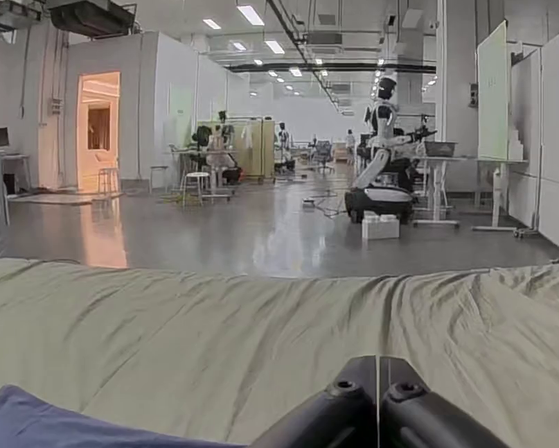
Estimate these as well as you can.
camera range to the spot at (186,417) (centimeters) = 49
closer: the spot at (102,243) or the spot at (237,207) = spot at (102,243)
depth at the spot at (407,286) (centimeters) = 92
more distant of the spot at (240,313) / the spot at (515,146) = spot at (515,146)
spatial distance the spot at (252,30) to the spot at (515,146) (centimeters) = 601
